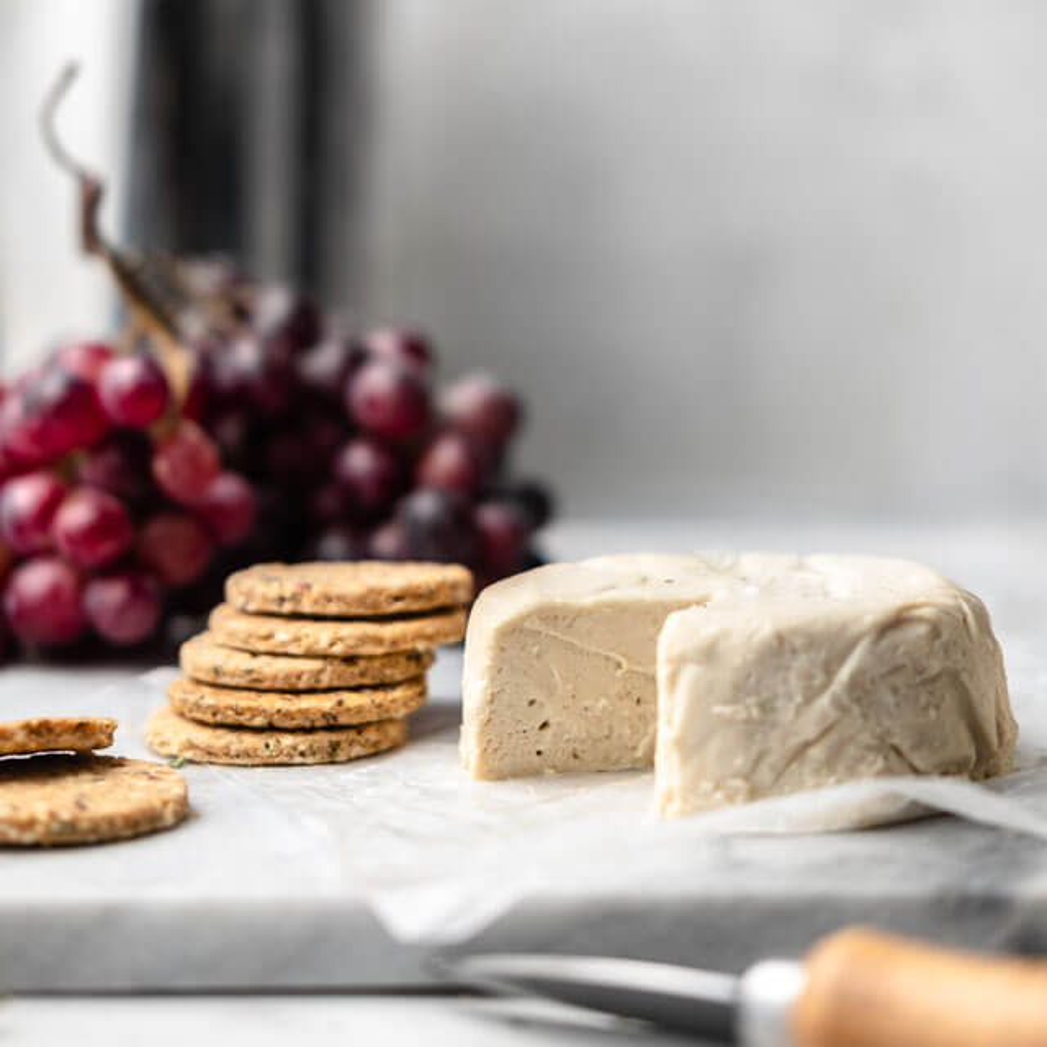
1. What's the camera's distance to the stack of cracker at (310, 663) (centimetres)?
It's 42.5 centimeters away.
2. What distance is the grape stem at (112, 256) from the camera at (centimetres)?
Somewhere near 50.1 centimeters.
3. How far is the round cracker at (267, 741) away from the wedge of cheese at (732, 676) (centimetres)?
Around 9.5 centimeters.
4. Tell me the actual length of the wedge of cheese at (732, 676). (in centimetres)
It measures roughly 9.7 centimeters.
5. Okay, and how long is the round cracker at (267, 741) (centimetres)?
4.9 centimeters.
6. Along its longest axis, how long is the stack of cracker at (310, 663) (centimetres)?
close to 7.0 centimeters
